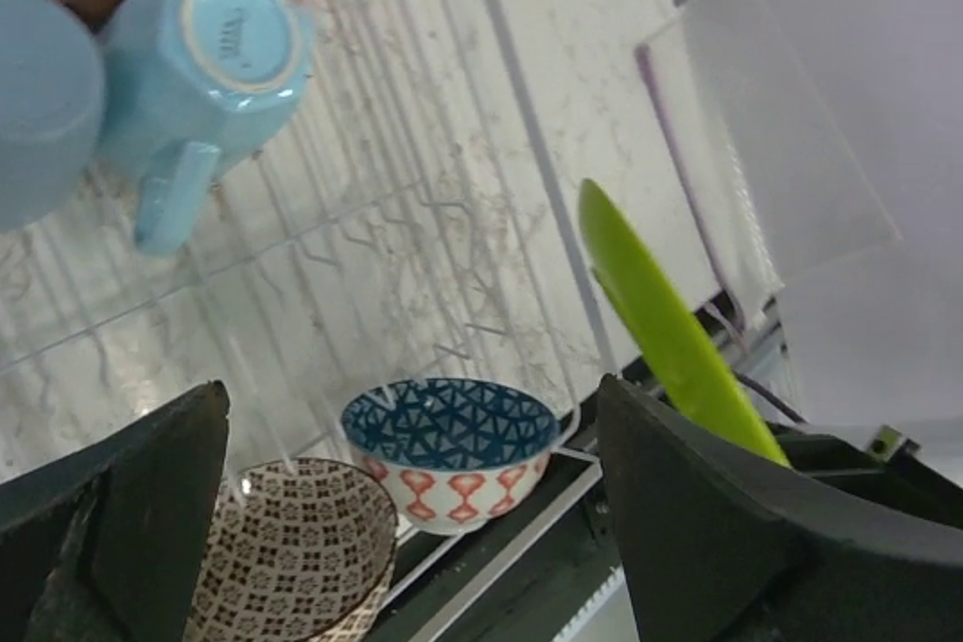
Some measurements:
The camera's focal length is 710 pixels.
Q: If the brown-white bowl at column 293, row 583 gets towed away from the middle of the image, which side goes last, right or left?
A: Right.
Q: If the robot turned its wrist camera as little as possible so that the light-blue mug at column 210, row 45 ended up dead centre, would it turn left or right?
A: Left.
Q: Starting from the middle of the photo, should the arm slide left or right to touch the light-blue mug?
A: Left.
